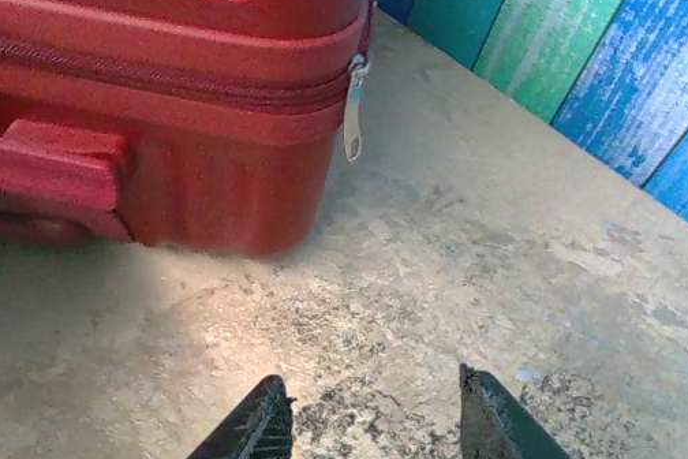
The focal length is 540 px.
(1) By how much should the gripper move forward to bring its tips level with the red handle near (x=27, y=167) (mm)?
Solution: About 117 mm
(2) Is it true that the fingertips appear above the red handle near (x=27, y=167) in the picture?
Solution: No
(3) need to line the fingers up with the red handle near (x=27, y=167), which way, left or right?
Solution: Left
